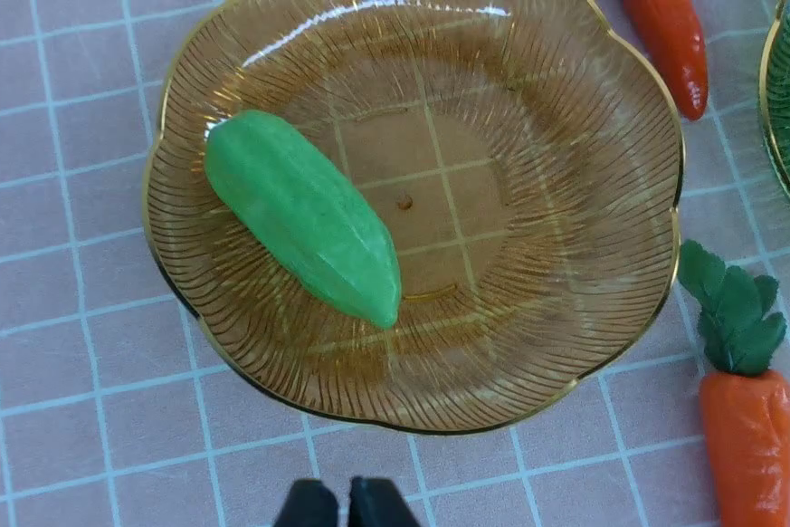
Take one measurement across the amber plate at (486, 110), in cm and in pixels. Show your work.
True size ≈ 24.3 cm
Opposite edges: (144, 216), (676, 216)
Size in the image = 676 - 144 = 532 px
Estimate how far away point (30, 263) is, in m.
0.406
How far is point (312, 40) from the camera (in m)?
0.405
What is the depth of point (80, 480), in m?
0.382
